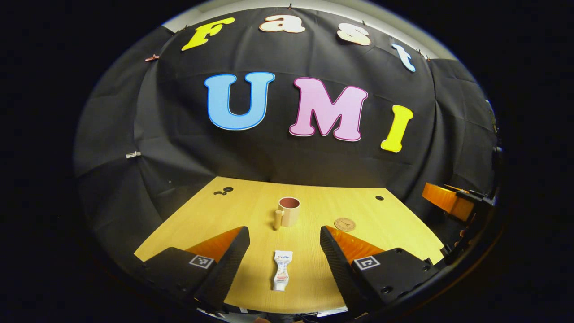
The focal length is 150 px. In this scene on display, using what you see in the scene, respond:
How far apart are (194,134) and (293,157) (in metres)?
0.544

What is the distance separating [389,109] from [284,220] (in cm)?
75.9

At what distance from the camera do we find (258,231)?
0.441 m

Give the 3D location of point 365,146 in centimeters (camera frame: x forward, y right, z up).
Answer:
(65.1, 40.5, 10.8)

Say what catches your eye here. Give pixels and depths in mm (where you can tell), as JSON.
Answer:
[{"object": "tan cup", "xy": [288, 211], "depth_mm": 447}, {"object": "white toothpaste tube", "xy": [281, 276]}, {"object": "wooden desktop", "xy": [215, 215], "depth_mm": 484}, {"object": "round brown coaster", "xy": [345, 224], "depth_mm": 491}]

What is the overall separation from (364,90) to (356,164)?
0.438 meters

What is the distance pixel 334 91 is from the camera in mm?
533

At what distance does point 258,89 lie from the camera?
0.535m

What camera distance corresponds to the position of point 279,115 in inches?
23.60

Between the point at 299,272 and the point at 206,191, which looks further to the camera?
the point at 206,191

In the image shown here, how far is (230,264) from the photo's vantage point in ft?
0.260

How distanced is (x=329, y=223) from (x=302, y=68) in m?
0.741

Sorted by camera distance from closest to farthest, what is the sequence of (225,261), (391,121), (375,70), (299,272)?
(225,261)
(299,272)
(375,70)
(391,121)

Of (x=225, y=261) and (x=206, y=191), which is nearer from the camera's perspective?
(x=225, y=261)

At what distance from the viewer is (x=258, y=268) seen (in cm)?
28.9

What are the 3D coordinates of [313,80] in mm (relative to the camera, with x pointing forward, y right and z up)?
(513, 115, 415)

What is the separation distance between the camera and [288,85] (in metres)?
0.531

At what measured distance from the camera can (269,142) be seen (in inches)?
26.35
